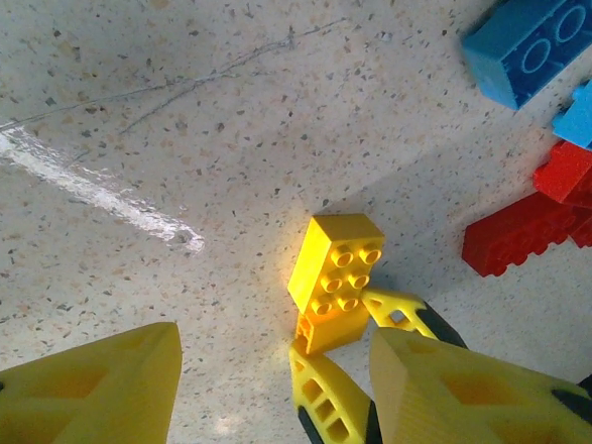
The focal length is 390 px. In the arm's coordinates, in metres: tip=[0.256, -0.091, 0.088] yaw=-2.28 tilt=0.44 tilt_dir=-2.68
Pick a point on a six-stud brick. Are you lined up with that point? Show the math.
Six-stud brick: pixel (340, 267)
Going straight down, the gripper lands at: (193, 178)
Gap right in the picture: about 0.060 m
Gap up in the picture: about -0.054 m
Picture right, in the arm's axes = (cos(yaw), sin(yaw)) = (cos(-2.28), sin(-2.28)) = (-0.651, -0.759)
Picture up, in the arm's axes = (-sin(yaw), cos(yaw)) = (0.759, -0.651)
Move = gap right * picture right + gap up * picture up = 0.060 * (-0.651, -0.759) + (-0.054) * (0.759, -0.651) = (-0.080, -0.010) m
New position = tip + move = (0.256, -0.091) + (-0.080, -0.010) = (0.176, -0.101) m
Distance to move = sqrt((-0.080)^2 + (-0.010)^2) = 0.081 m
Lined up (within 0.02 m)? 0.081 >= 0.02, so no
